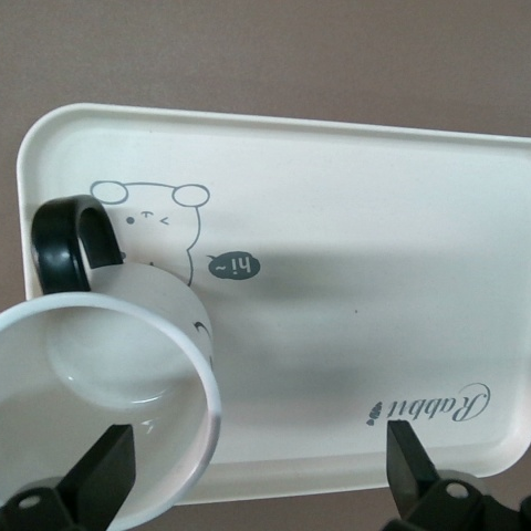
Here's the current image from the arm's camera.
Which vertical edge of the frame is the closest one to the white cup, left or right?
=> left
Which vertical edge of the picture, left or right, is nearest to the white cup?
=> left
